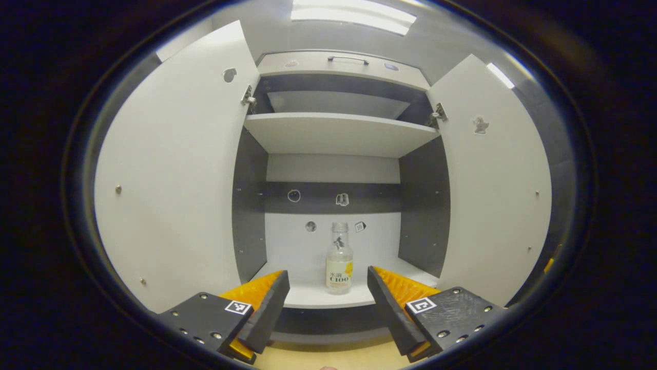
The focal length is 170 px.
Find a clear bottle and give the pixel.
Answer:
(339,259)

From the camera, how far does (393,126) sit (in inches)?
13.71

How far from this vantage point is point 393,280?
0.119 meters

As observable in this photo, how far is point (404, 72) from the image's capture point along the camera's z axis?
0.347 metres

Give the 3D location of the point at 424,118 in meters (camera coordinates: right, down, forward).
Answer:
(0.294, -0.238, 0.395)

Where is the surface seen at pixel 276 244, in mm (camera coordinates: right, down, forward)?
(-182, 234, 538)

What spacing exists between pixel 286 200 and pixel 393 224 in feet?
1.369

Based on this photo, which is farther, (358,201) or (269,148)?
(358,201)

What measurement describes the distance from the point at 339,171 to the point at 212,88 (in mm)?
493

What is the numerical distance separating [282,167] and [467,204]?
573 mm

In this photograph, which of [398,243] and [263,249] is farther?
[398,243]

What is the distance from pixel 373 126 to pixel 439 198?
10.76 inches

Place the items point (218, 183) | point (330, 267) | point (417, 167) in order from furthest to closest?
point (417, 167)
point (330, 267)
point (218, 183)

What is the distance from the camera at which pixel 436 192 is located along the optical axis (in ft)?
1.251

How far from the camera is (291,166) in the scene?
574 millimetres

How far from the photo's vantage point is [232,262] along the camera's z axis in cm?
24.5

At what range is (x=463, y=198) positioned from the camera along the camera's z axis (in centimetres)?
26.8

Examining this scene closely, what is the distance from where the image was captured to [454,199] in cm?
29.9
